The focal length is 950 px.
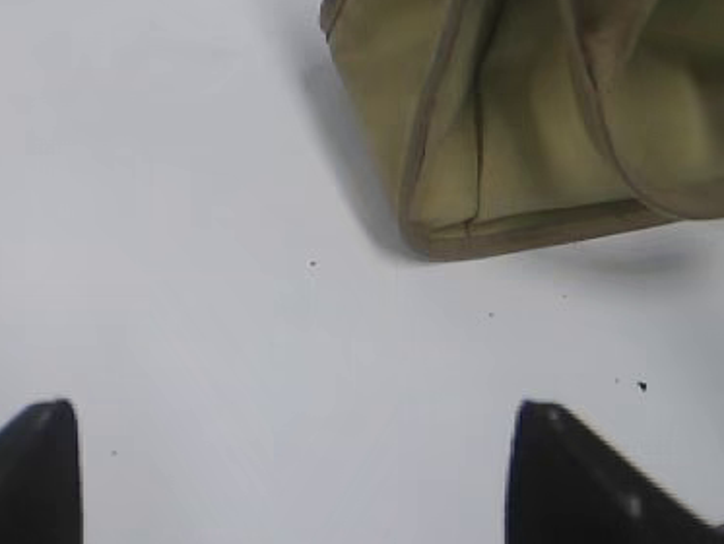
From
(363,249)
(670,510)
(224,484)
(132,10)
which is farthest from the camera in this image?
(132,10)

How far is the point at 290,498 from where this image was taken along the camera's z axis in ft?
1.107

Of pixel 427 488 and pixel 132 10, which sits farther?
pixel 132 10

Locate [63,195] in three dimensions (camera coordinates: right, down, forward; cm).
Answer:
(-13.1, -3.4, 40.8)

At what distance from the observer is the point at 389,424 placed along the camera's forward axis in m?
0.359

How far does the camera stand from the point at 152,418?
0.349m

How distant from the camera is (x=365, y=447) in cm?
35.3

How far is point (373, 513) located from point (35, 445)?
0.248 m

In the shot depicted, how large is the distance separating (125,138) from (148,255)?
7.1 cm

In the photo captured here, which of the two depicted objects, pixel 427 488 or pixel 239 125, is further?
pixel 239 125

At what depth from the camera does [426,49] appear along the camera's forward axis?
38.9 cm

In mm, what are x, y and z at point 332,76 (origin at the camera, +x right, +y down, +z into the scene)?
(-14, -98, 473)

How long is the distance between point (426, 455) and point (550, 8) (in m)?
0.164

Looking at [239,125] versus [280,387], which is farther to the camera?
[239,125]

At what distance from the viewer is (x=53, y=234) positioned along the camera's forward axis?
395mm

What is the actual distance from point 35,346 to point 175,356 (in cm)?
5.4

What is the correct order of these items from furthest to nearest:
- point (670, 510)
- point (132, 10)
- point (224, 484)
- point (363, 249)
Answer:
point (132, 10), point (363, 249), point (224, 484), point (670, 510)

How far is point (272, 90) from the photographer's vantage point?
46.3 centimetres

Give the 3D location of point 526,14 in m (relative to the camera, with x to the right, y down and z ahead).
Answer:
(0.058, -0.090, 0.337)

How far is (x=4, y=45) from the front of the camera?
0.463 m

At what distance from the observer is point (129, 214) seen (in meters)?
0.406

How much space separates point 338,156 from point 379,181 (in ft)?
0.116

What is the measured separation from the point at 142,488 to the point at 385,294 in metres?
0.126
